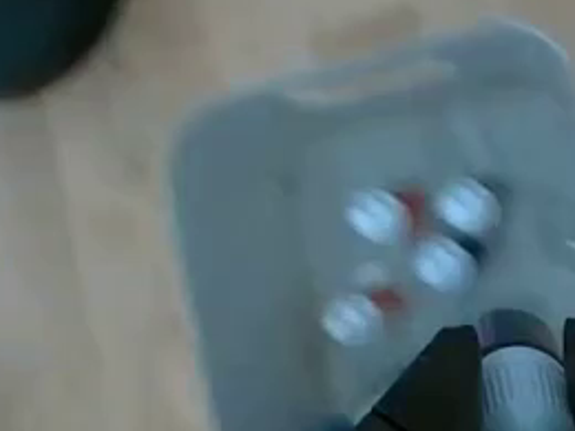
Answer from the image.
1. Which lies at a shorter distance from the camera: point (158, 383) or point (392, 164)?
Point (392, 164).
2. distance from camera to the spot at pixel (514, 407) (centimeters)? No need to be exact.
Around 9 cm.
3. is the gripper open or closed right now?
open at least partway
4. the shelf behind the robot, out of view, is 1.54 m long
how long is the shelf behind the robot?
1.54 m
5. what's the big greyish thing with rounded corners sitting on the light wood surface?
a plastic bin or tray
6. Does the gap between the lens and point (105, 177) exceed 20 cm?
Yes.
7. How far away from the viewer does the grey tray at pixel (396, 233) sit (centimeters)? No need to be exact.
Around 29 cm.
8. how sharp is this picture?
it's pretty blurry, especially around the middle.
